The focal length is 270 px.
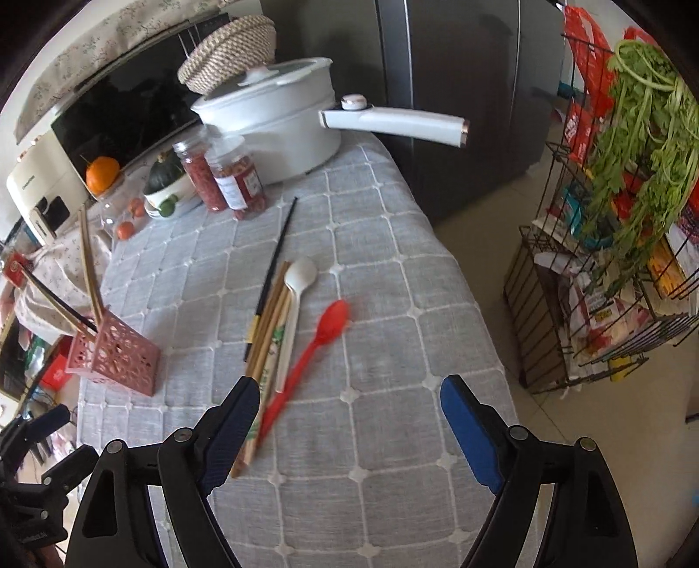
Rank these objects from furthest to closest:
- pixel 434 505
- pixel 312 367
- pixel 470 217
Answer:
1. pixel 470 217
2. pixel 312 367
3. pixel 434 505

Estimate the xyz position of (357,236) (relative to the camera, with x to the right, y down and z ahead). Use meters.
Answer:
(0.007, -0.086, 0.317)

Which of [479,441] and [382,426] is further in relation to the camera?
[382,426]

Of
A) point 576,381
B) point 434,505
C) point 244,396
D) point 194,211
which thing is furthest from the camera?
point 194,211

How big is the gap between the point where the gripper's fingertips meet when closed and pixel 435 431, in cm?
11.5

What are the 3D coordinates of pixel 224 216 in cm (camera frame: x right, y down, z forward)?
(-20.5, -14.8, 38.3)

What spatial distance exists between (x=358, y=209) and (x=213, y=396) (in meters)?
0.29

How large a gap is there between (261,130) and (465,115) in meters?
0.45

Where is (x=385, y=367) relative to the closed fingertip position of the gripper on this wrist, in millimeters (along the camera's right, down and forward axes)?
(29, 17, 104)

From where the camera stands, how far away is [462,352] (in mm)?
227

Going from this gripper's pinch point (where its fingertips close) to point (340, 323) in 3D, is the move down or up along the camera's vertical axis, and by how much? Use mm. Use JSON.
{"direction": "up", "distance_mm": 21}

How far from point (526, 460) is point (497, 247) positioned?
0.73 metres

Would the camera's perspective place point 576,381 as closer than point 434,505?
No

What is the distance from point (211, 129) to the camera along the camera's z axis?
0.957ft

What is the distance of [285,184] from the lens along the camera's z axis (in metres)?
0.39

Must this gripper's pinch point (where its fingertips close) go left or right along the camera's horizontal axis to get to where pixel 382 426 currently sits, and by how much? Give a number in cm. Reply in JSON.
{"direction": "right", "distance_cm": 2.4}

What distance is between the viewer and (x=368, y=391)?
0.738 feet

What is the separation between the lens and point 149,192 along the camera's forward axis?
0.36 m

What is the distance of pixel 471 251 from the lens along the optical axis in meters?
0.66

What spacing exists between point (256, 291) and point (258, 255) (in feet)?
0.18

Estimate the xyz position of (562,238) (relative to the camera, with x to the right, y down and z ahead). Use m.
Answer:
(0.333, -0.109, 0.318)

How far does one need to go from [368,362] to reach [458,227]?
608mm

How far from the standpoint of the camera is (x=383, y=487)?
17.9 cm

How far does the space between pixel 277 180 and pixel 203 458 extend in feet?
1.34

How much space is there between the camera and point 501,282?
1.975ft

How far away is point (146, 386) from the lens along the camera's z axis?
0.24m

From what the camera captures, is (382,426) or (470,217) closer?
(382,426)
